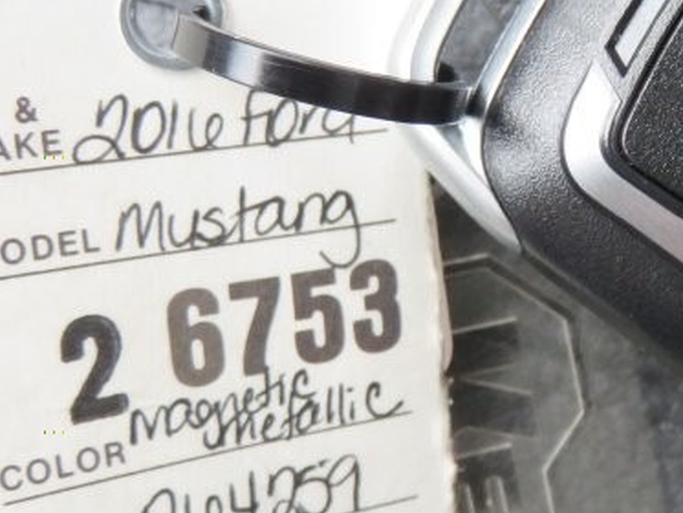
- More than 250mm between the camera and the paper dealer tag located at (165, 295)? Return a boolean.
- false
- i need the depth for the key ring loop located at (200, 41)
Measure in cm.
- 13.4cm
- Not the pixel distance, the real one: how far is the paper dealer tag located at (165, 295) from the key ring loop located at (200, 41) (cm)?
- 1.8cm
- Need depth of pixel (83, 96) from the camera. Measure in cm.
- 13.7cm
